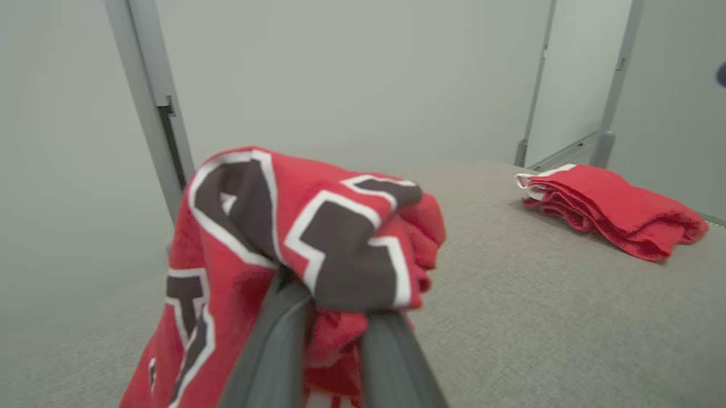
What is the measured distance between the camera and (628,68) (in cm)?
114.9

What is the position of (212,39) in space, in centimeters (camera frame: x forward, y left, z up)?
(56.9, 24.6, 26.9)

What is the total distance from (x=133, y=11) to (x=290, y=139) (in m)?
0.33

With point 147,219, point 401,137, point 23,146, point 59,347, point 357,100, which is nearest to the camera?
point 59,347

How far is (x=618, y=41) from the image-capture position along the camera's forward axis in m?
1.20

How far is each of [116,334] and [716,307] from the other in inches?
20.87

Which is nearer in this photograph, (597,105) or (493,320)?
(493,320)

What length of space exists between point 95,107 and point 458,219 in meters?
0.56

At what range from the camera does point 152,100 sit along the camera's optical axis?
0.56 metres

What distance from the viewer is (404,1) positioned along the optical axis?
0.77 metres

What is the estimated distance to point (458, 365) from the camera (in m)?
0.26

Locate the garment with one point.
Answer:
[307, 239]

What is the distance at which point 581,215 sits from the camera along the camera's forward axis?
0.41m

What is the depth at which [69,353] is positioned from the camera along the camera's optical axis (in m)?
0.27

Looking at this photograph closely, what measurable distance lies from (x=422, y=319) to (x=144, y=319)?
0.25 meters

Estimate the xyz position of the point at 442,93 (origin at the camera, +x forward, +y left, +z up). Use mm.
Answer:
(943, -202, 283)

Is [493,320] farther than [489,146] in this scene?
No

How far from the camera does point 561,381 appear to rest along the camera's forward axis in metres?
0.25
